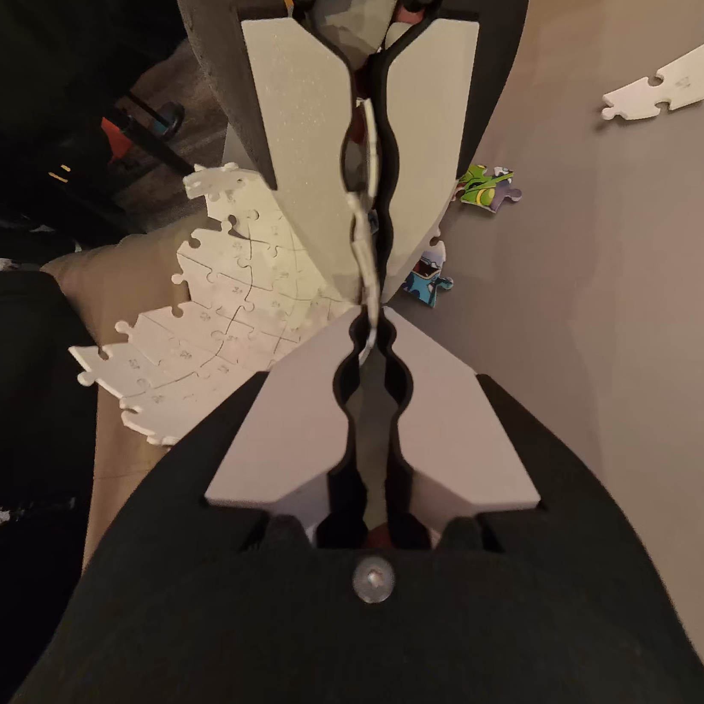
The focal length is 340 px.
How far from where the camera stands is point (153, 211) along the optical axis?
1604 millimetres

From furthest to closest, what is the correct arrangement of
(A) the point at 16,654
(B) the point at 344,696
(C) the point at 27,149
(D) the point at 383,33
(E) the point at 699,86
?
(C) the point at 27,149
(A) the point at 16,654
(E) the point at 699,86
(D) the point at 383,33
(B) the point at 344,696

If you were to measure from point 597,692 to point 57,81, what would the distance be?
359 mm

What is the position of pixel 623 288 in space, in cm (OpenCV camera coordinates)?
(11.0, -2.6, 13.1)

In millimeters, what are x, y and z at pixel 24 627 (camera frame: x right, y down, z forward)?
(-204, 172, 236)

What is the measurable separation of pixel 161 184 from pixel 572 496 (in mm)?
1975

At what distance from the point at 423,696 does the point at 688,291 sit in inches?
6.15

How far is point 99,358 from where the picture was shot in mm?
152

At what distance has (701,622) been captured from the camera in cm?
10.3

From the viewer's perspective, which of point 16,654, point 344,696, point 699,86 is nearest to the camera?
point 344,696

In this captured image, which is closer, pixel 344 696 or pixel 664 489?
pixel 344 696

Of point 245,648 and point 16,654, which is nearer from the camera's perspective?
point 245,648

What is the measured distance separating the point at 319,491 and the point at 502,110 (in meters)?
0.21

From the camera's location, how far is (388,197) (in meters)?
0.12

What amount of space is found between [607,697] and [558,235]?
0.511 feet

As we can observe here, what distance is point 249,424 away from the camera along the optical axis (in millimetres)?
81

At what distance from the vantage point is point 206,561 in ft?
0.19

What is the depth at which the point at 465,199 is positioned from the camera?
0.17 meters

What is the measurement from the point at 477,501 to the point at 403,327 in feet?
0.21

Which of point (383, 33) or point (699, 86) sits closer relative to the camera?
point (383, 33)

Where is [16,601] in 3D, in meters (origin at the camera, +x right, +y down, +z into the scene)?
(-0.201, 0.150, 0.227)

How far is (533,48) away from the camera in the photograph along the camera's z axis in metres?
0.17

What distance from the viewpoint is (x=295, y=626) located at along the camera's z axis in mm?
47
